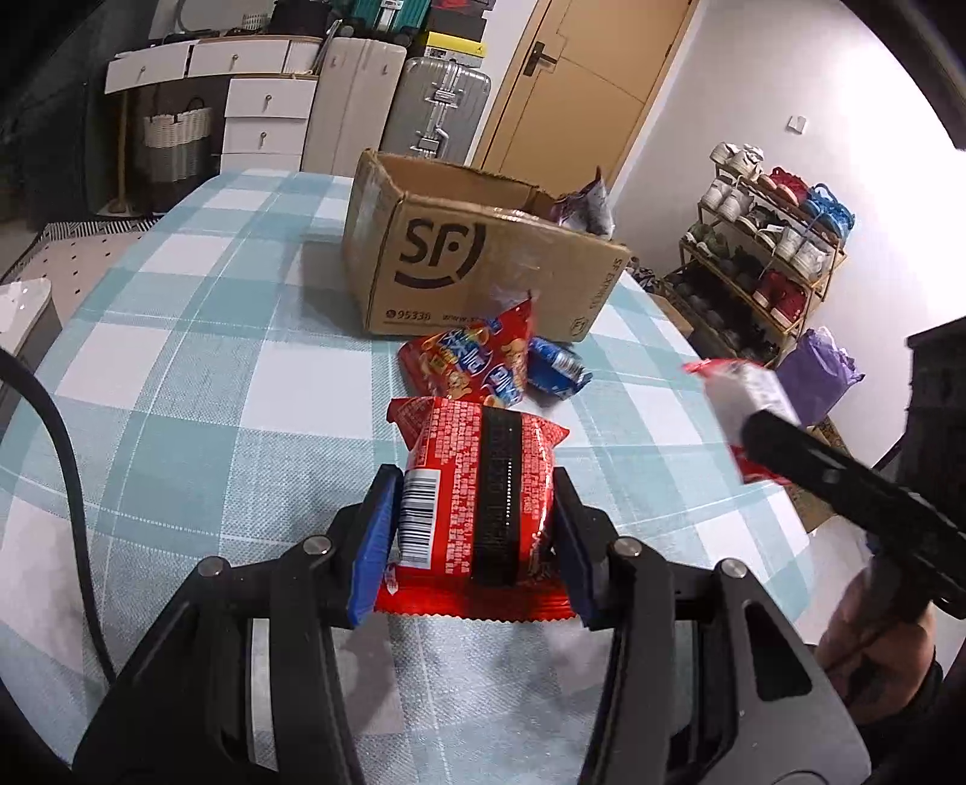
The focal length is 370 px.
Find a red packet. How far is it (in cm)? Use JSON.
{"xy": [477, 363], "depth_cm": 24.0}
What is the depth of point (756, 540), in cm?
25.8
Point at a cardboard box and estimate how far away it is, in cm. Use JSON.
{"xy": [444, 246], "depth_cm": 26.1}
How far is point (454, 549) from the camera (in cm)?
9.0
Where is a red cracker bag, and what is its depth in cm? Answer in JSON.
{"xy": [477, 489], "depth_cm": 10.2}
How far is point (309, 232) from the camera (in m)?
0.401
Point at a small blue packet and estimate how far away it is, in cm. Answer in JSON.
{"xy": [555, 369], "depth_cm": 29.6}
